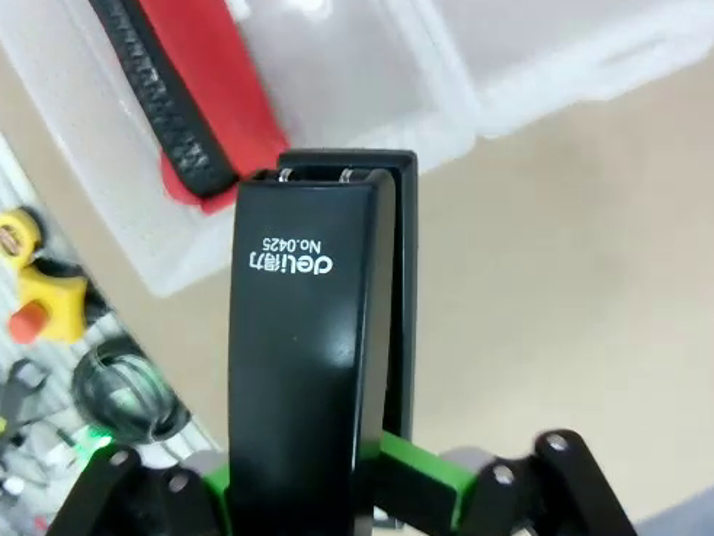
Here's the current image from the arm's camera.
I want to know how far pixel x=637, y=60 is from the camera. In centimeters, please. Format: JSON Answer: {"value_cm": 23.7}
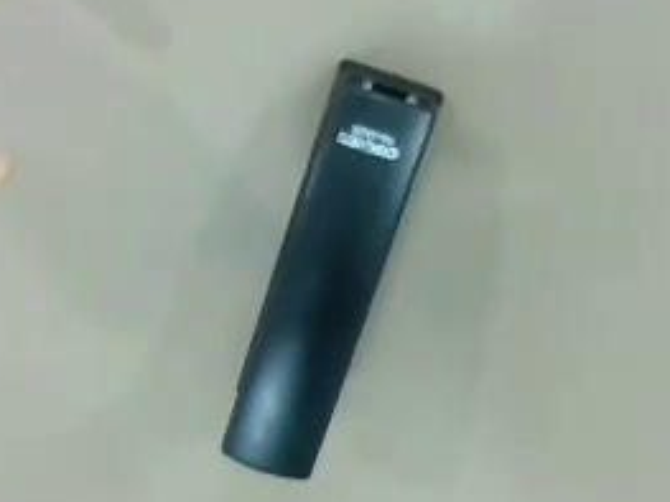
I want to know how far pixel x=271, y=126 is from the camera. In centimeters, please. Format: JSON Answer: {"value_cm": 28.4}
